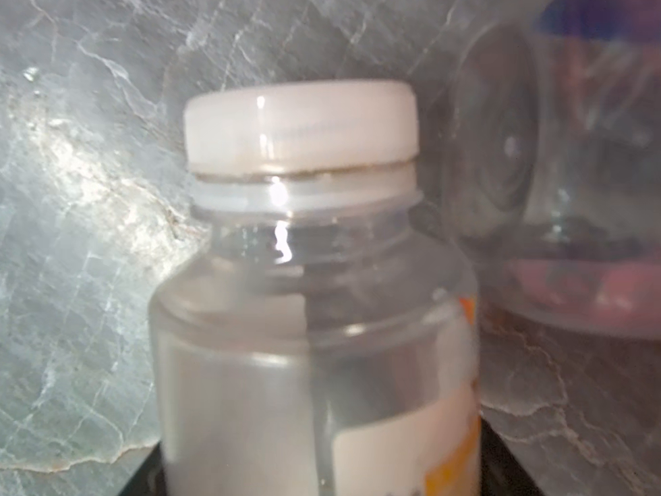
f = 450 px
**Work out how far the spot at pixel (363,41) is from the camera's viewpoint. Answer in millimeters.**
118 mm

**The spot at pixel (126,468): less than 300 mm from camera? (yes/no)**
Yes

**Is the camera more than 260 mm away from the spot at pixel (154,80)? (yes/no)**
No

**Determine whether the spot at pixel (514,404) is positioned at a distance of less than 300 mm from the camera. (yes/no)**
Yes

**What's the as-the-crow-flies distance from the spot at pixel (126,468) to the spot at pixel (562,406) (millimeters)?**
132 mm

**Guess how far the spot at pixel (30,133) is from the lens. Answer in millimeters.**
119 mm

